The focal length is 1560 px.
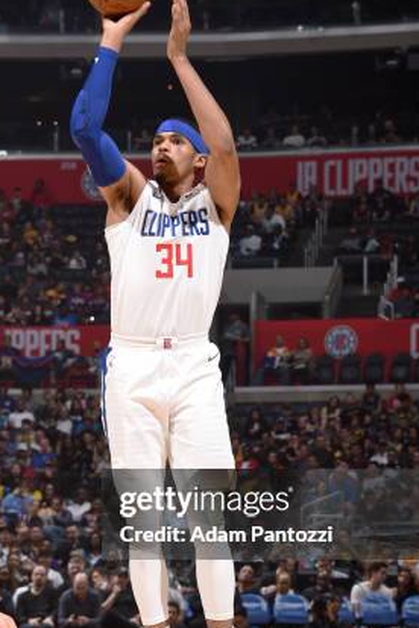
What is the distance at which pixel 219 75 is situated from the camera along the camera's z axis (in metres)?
39.8

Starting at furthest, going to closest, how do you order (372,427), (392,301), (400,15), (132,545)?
(400,15), (392,301), (372,427), (132,545)

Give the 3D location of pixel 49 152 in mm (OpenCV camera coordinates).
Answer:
(-3829, -3863, 37300)

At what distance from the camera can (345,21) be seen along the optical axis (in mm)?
36989

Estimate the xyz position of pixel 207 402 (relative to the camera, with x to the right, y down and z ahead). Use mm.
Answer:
(-11, 425, 7446)

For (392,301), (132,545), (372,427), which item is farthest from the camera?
(392,301)

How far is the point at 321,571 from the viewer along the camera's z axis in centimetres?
1825

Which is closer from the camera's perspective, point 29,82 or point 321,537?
point 321,537

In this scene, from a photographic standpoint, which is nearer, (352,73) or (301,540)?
(301,540)

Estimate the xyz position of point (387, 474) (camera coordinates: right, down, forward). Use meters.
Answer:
(2.44, 2.20, 21.37)

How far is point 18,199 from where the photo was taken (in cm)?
3622

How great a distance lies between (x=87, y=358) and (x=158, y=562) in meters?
21.8

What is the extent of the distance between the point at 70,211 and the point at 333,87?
8.22 m

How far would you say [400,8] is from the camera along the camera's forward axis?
3769 centimetres

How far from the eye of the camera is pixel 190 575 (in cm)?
1871

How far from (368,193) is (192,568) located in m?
17.5

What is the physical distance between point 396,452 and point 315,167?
1381 cm

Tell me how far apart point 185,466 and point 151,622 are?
787 mm

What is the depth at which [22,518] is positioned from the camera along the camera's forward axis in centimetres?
2122

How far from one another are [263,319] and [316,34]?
858 cm

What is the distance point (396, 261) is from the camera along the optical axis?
3227cm

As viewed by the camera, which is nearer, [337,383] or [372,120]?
[337,383]

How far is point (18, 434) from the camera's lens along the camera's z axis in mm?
26072
